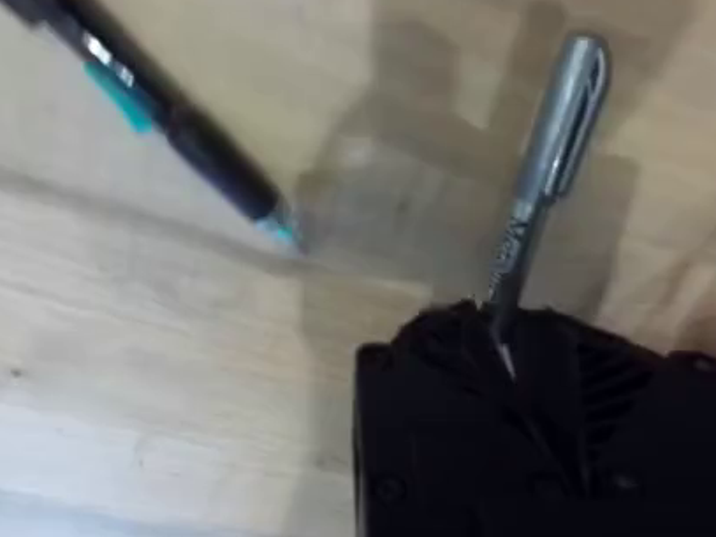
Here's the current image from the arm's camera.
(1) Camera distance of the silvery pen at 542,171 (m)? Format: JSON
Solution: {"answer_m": 0.195}
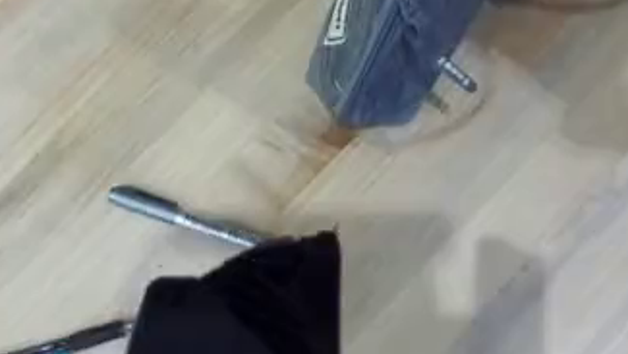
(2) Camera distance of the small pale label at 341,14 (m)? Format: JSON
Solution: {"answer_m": 0.425}
